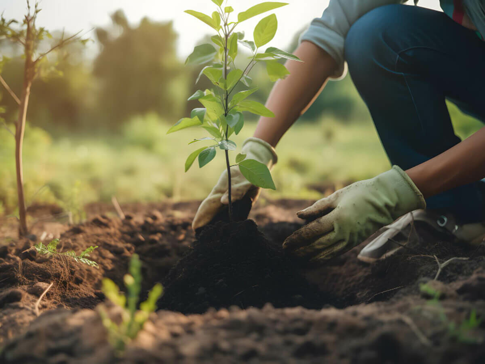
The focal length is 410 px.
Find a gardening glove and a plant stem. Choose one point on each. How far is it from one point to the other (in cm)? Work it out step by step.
Gardening glove: pixel (353, 215), depth ≈ 76.7 cm
Plant stem: pixel (22, 121), depth ≈ 90.7 cm
Offset across the image ≈ 72.9 cm
Depth offset = 90.7 - 76.7 = 14.0 cm
Distance = √(offset across the image² + depth offset²) = √(72.9² + 14.0²) = 74.2 cm
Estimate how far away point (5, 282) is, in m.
0.711
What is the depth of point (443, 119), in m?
0.906
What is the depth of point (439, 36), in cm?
89.8
